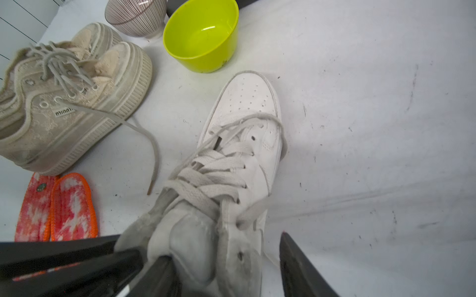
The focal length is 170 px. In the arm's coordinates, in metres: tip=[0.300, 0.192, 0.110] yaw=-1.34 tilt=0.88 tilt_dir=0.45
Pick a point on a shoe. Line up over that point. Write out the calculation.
Shoe: at (215, 193)
Spot straight below the gripper: (232, 243)
Error right in the picture ~ -0.009 m
Error up in the picture ~ 0.026 m
Picture right, in the arm's axes = (cos(yaw), sin(yaw)) = (cos(-1.34), sin(-1.34)) = (0.229, -0.973)
Picture up, in the arm's axes = (-sin(yaw), cos(yaw)) = (0.973, 0.229)
Move = error right * picture right + error up * picture up = -0.009 * (0.229, -0.973) + 0.026 * (0.973, 0.229) = (0.023, 0.015) m
Target = tip + move = (0.300, 0.192) + (0.023, 0.015) = (0.323, 0.207) m
Length of the move = sqrt(0.023**2 + 0.015**2) = 0.027 m
Lined up before the move (within 0.02 m)? 0.027 >= 0.02, so no
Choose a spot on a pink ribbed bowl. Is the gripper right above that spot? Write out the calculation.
Pink ribbed bowl: at (136, 16)
Spot straight below the gripper: (232, 243)
Error right in the picture ~ -0.180 m
Error up in the picture ~ 0.309 m
Picture right, in the arm's axes = (cos(yaw), sin(yaw)) = (cos(-1.34), sin(-1.34)) = (0.229, -0.973)
Picture up, in the arm's axes = (-sin(yaw), cos(yaw)) = (0.973, 0.229)
Move = error right * picture right + error up * picture up = -0.180 * (0.229, -0.973) + 0.309 * (0.973, 0.229) = (0.259, 0.246) m
Target = tip + move = (0.300, 0.192) + (0.259, 0.246) = (0.559, 0.438) m
Length of the move = sqrt(0.259**2 + 0.246**2) = 0.357 m
Lined up (within 0.02 m)? 0.357 >= 0.02, so no
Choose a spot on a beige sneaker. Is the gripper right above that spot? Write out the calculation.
Beige sneaker: at (76, 88)
Spot straight below the gripper: (232, 243)
Error right in the picture ~ -0.238 m
Error up in the picture ~ 0.173 m
Picture right, in the arm's axes = (cos(yaw), sin(yaw)) = (cos(-1.34), sin(-1.34)) = (0.229, -0.973)
Picture up, in the arm's axes = (-sin(yaw), cos(yaw)) = (0.973, 0.229)
Move = error right * picture right + error up * picture up = -0.238 * (0.229, -0.973) + 0.173 * (0.973, 0.229) = (0.114, 0.271) m
Target = tip + move = (0.300, 0.192) + (0.114, 0.271) = (0.414, 0.463) m
Length of the move = sqrt(0.114**2 + 0.271**2) = 0.294 m
Lined up (within 0.02 m)? 0.294 >= 0.02, so no
